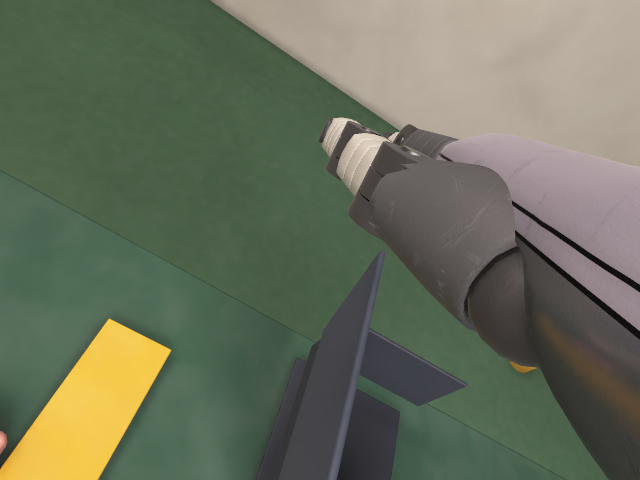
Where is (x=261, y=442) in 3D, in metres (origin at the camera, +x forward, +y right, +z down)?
(0.328, -0.044, 0.151)

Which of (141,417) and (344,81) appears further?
(344,81)

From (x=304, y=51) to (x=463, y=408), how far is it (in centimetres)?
166.5

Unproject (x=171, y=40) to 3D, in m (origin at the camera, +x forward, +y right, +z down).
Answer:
(1.733, -0.584, -0.785)

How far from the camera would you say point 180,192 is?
135.7 cm

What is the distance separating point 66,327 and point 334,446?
0.733ft

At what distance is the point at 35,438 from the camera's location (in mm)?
260

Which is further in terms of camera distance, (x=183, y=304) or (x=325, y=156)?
(x=325, y=156)

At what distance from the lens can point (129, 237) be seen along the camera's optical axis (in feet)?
3.916

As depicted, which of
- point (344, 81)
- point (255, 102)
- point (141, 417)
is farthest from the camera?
point (344, 81)

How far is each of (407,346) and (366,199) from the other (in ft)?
4.717

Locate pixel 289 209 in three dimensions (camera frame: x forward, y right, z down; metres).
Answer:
(1.548, -0.107, -0.107)

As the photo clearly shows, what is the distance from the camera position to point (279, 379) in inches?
14.28

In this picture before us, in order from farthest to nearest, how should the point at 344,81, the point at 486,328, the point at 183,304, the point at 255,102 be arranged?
1. the point at 344,81
2. the point at 255,102
3. the point at 183,304
4. the point at 486,328

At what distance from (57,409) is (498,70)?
2.068 meters

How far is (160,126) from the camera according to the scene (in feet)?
4.799

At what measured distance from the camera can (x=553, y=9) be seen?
5.603 feet

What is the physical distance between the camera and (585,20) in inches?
67.16

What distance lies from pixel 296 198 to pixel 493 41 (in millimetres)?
1085

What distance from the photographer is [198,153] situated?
1481 millimetres

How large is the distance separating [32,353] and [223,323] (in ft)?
0.436

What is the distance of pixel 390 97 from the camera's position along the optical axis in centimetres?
212.3

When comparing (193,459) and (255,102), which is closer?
(193,459)
